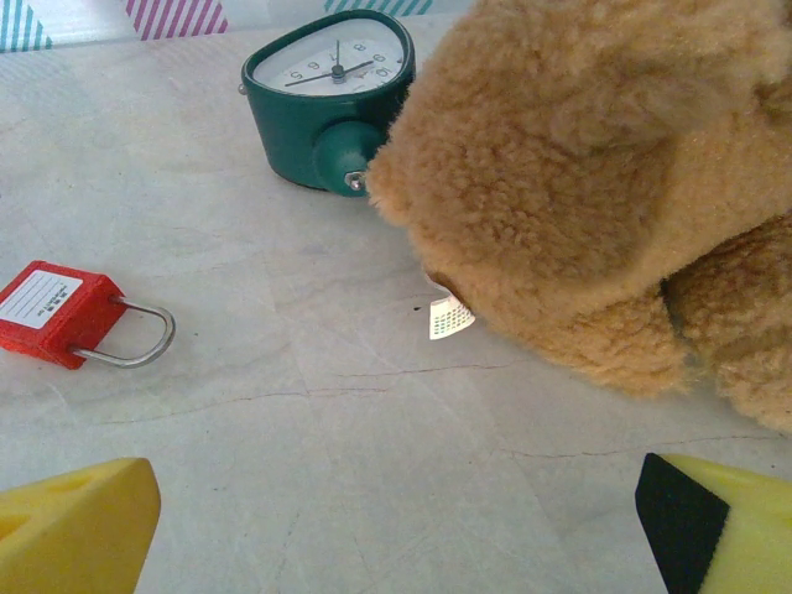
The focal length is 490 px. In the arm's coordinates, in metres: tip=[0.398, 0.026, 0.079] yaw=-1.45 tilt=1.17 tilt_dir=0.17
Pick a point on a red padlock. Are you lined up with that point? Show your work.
Red padlock: pixel (58, 309)
Spot straight below the gripper: (422, 562)
Error right in the picture ≈ -0.146 m
Error up in the picture ≈ 0.092 m
Picture right, in the arm's axes = (cos(yaw), sin(yaw)) = (cos(-1.45), sin(-1.45)) = (0.121, -0.993)
Picture up, in the arm's axes = (-sin(yaw), cos(yaw)) = (0.993, 0.121)
Move = error right * picture right + error up * picture up = -0.146 * (0.121, -0.993) + 0.092 * (0.993, 0.121) = (0.074, 0.156) m
Goal = tip + move = (0.398, 0.026) + (0.074, 0.156) = (0.472, 0.182) m
Distance to move = sqrt(0.074^2 + 0.156^2) = 0.173 m
Lined up (within 0.02 m)? 0.173 >= 0.02, so no
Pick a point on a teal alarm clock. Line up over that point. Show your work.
Teal alarm clock: pixel (326, 87)
Spot straight below the gripper: (422, 562)
Error right in the picture ≈ -0.032 m
Error up in the picture ≈ 0.184 m
Picture right, in the arm's axes = (cos(yaw), sin(yaw)) = (cos(-1.45), sin(-1.45)) = (0.121, -0.993)
Picture up, in the arm's axes = (-sin(yaw), cos(yaw)) = (0.993, 0.121)
Move = error right * picture right + error up * picture up = -0.032 * (0.121, -0.993) + 0.184 * (0.993, 0.121) = (0.179, 0.054) m
Goal = tip + move = (0.398, 0.026) + (0.179, 0.054) = (0.577, 0.080) m
Distance to move = sqrt(0.179^2 + 0.054^2) = 0.187 m
Already lined up (within 0.02 m)? 0.187 >= 0.02, so no
